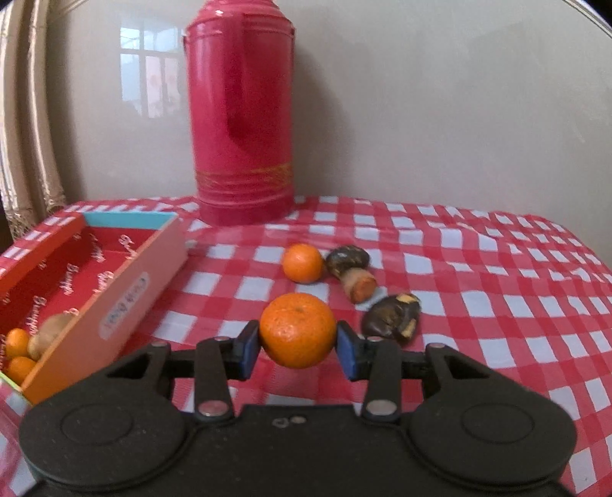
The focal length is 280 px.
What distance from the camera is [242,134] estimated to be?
1.057 ft

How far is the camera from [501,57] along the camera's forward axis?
0.31m

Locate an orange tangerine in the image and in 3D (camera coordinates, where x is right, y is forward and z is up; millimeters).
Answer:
(297,329), at (0, 118, -30)

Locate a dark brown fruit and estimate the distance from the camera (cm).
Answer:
(392, 315), 20.6 cm

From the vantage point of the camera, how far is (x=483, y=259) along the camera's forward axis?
311 millimetres

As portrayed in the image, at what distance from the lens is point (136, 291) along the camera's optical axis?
8.69 inches

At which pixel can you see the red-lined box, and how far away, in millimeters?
[126, 275], 204 millimeters

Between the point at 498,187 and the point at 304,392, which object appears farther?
the point at 498,187

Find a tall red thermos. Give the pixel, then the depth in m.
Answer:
(243, 115), 0.301 m

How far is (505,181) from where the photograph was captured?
43.2 centimetres

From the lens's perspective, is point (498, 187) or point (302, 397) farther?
point (498, 187)

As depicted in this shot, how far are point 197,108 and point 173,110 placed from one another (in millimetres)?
197

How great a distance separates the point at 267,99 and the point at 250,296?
0.785ft

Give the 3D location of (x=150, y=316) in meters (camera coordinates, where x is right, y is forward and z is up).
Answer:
(-0.138, 0.238, -0.053)

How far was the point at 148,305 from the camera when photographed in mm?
242

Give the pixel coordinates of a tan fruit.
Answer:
(50, 333)

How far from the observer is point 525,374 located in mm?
167

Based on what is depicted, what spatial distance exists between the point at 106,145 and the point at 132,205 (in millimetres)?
197

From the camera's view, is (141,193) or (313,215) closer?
(313,215)

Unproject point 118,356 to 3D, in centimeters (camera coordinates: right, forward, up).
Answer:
(-15.0, 19.3, -8.1)

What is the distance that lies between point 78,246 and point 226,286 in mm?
231

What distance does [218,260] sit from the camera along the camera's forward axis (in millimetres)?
320
